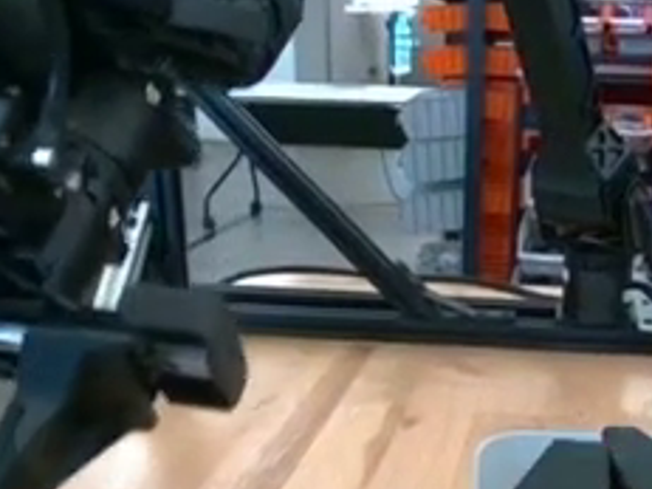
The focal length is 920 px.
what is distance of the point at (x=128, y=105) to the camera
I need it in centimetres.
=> 40.0
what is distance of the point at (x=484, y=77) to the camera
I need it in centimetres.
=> 249.4
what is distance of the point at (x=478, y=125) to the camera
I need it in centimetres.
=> 252.3
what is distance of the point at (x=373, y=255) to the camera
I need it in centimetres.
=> 74.3
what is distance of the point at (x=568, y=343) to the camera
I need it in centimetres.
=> 71.2
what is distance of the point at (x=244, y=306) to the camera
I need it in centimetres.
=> 80.9
